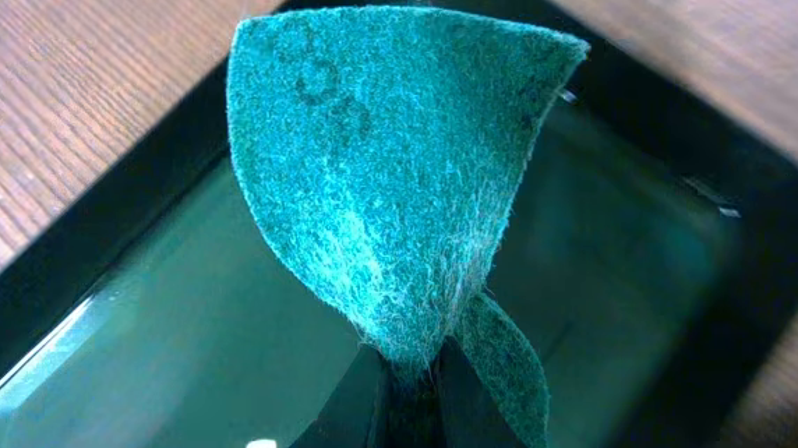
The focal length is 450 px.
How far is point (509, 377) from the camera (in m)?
0.10
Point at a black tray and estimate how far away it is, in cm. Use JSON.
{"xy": [656, 143], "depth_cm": 16.7}
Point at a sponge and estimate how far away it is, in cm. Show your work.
Location: (389, 98)
Edges: (377, 348), (413, 8)
Size in the image = √((413 − 377)² + (348 − 8)²) = 342 px
Physical size ≈ 5.9 cm
Depth = focal length × physical size ÷ size in the image = 450 × 5.9 ÷ 342 = 7.8 cm
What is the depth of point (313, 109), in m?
0.08
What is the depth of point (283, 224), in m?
0.08
